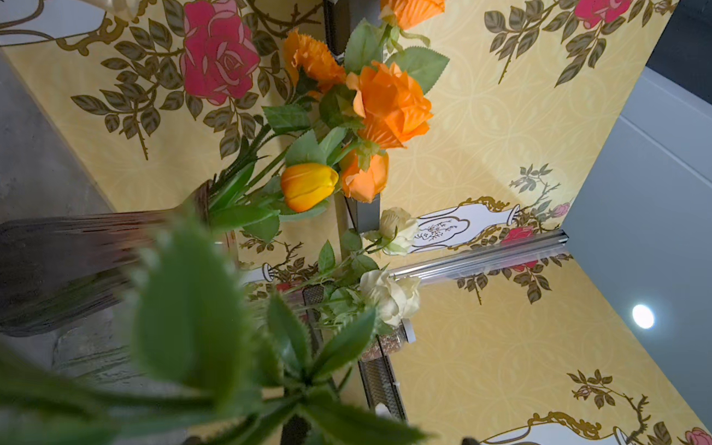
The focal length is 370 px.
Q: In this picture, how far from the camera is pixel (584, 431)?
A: Roughly 693 millimetres from the viewpoint.
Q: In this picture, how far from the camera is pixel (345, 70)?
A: Roughly 326 millimetres from the viewpoint.
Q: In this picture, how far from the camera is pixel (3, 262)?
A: Roughly 292 millimetres from the viewpoint.
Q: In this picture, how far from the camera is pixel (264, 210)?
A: Roughly 296 millimetres from the viewpoint.
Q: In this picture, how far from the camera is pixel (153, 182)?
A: Roughly 590 millimetres from the viewpoint.
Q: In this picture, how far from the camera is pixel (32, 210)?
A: Roughly 382 millimetres from the viewpoint.
